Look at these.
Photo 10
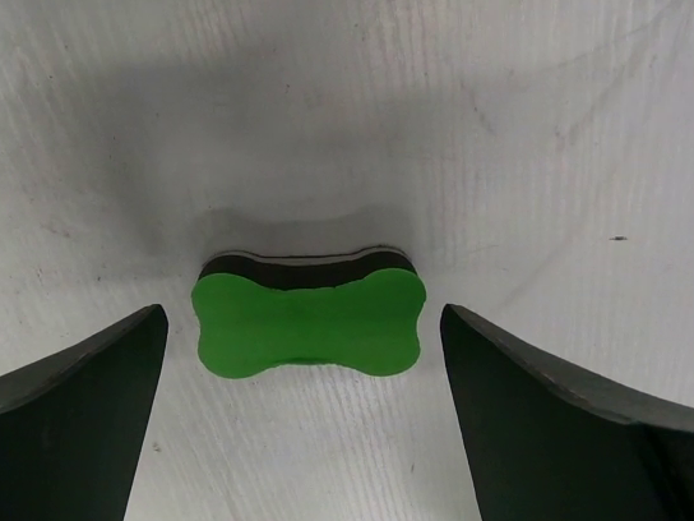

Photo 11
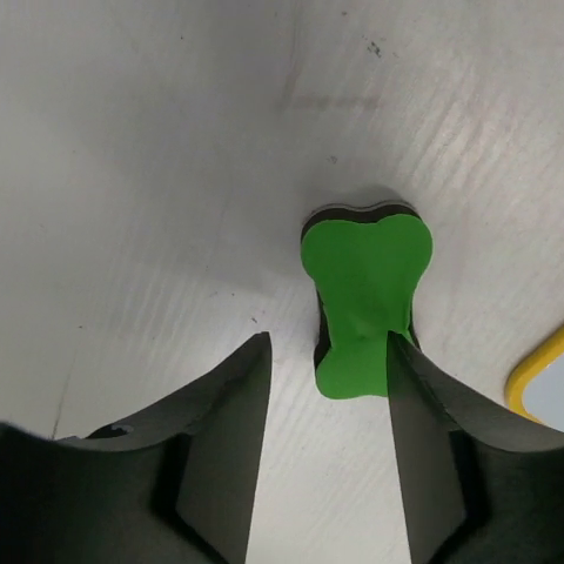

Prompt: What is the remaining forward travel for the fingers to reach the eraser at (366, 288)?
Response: 0.5 inches

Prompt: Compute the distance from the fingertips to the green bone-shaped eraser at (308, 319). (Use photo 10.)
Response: 0.1 inches

